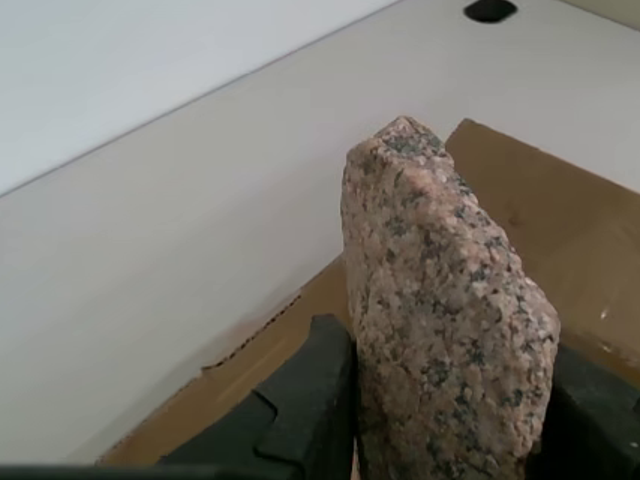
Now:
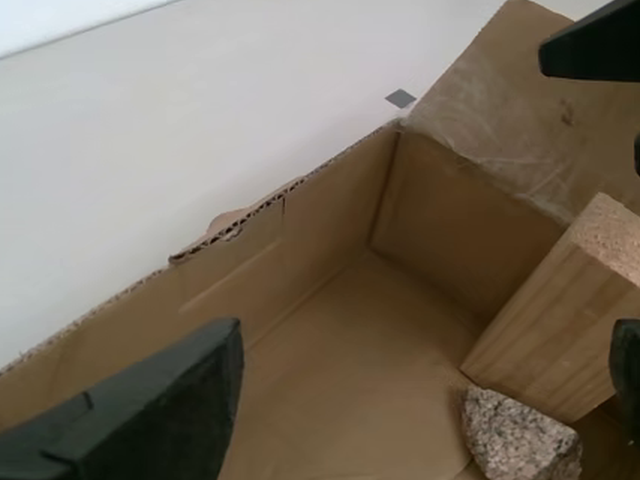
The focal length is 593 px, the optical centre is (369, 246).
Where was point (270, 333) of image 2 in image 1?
hidden
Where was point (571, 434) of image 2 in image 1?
hidden
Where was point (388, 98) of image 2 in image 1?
hidden
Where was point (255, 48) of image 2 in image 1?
[276, 134]
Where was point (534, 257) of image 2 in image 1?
hidden
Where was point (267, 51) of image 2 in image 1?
[287, 136]
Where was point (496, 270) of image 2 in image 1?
hidden
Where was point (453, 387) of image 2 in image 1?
hidden
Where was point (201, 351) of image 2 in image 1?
on the gripper
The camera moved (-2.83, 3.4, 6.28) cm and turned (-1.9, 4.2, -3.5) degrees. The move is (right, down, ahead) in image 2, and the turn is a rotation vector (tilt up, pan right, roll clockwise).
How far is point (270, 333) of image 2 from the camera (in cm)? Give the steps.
In image 1: hidden, so can't triangulate
Estimated depth ≈ 32.2 cm
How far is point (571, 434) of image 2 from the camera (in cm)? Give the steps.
In image 1: hidden, so can't triangulate
Estimated depth ≈ 28.3 cm
